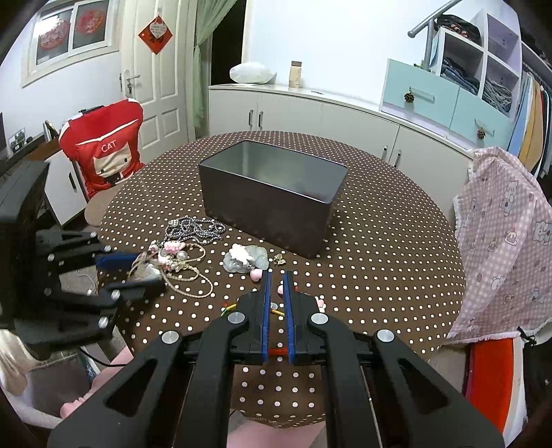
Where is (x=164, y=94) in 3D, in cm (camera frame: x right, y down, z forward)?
(-106.9, -124.9, 156.3)

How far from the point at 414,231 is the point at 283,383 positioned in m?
0.250

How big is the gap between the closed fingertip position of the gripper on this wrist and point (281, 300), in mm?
51

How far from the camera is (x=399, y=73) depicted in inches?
26.29

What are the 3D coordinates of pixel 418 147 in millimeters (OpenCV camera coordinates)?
(638, -345, 752)

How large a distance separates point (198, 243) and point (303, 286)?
114mm

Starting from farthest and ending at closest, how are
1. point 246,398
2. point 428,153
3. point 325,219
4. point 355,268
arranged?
point 428,153 → point 355,268 → point 325,219 → point 246,398

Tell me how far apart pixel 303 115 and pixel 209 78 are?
6.135 feet

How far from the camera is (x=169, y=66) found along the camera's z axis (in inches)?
56.48

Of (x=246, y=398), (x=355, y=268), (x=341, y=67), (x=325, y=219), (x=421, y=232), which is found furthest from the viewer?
(x=341, y=67)

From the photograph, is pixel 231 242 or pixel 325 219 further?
pixel 231 242

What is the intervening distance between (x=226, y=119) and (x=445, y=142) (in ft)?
3.998

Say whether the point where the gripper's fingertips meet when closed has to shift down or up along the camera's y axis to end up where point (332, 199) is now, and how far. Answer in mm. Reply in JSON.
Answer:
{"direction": "up", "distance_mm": 57}

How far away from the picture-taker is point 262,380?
119 mm

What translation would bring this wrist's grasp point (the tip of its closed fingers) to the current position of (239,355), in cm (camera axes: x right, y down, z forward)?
(-1.3, 0.7, -6.8)

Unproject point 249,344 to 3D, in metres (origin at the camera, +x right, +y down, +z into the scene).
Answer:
(-0.009, 0.041, 0.065)

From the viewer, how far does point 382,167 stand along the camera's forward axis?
41.0cm

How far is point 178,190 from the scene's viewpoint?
283 mm

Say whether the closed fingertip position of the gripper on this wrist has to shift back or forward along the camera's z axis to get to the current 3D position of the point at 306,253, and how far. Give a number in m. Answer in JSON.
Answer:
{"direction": "forward", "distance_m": 0.074}

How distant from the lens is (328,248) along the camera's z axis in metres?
0.220

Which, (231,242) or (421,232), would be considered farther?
(421,232)

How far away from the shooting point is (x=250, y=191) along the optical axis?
0.192m

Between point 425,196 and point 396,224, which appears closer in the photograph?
point 396,224

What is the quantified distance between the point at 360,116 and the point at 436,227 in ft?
2.504

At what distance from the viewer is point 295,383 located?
11.8 cm

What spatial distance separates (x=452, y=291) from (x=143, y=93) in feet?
7.042

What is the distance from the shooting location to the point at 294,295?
91mm
